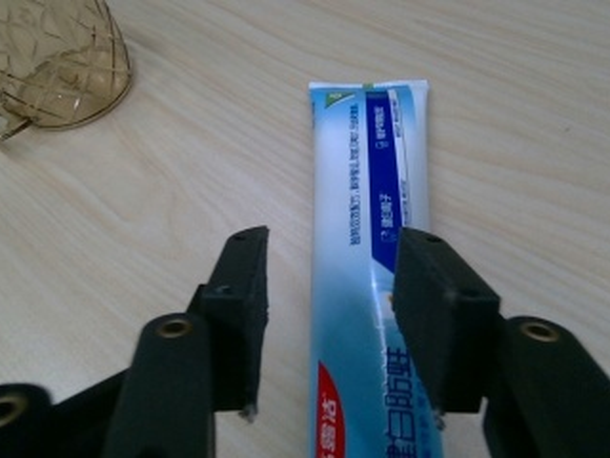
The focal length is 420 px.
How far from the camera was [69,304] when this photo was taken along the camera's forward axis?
0.166 m

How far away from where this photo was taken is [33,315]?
164 millimetres

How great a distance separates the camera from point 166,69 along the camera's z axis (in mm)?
235

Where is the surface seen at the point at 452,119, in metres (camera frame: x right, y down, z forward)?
(0.071, -0.053, 0.203)

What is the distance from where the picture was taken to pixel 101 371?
0.152 metres

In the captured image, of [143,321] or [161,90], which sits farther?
[161,90]

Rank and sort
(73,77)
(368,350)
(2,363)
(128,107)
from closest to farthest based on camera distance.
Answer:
(368,350), (2,363), (73,77), (128,107)

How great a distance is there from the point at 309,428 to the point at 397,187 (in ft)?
0.298

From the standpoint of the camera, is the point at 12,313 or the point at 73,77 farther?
the point at 73,77

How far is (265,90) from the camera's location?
221 millimetres

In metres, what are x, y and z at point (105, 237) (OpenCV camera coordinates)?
(-0.089, 0.004, 0.181)

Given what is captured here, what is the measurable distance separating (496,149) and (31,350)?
0.704ft

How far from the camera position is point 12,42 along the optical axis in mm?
173

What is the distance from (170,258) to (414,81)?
0.149 meters

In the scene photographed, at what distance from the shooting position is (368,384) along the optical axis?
5.09 inches

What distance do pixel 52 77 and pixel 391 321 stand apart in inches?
7.48

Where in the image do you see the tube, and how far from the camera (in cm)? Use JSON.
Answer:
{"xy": [370, 277], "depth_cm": 14.4}

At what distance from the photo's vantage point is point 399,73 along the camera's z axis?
221 millimetres
